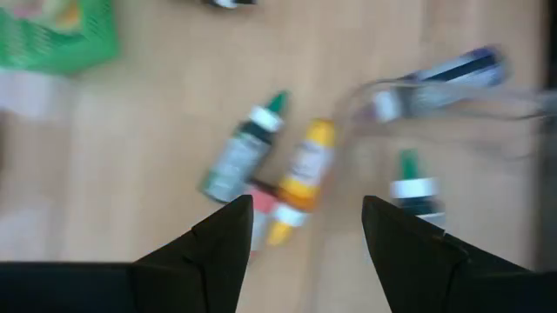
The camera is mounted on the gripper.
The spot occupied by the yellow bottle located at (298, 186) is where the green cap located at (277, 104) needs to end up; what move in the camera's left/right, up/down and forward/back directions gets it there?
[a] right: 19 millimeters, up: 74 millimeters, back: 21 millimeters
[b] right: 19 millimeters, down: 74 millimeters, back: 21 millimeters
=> [b]
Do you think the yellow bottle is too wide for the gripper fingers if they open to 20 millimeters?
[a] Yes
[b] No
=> [a]
